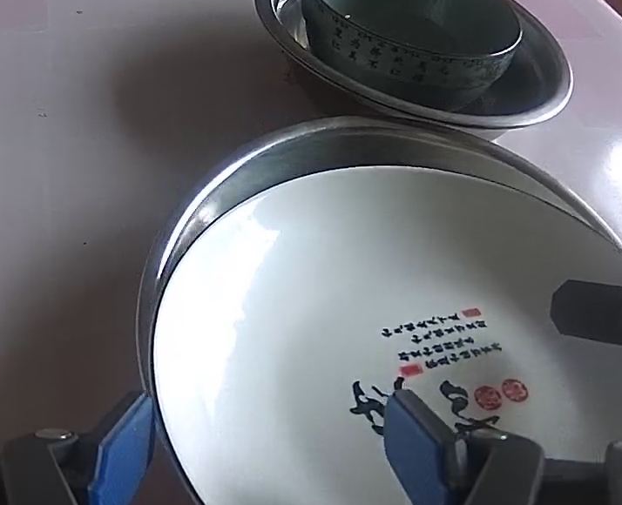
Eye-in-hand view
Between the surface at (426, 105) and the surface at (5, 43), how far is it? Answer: approximately 0.231 m
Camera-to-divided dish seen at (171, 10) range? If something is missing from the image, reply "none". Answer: none
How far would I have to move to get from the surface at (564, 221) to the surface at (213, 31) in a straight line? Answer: approximately 0.232 m
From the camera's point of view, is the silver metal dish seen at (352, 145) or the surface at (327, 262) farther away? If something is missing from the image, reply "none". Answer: the silver metal dish seen at (352, 145)
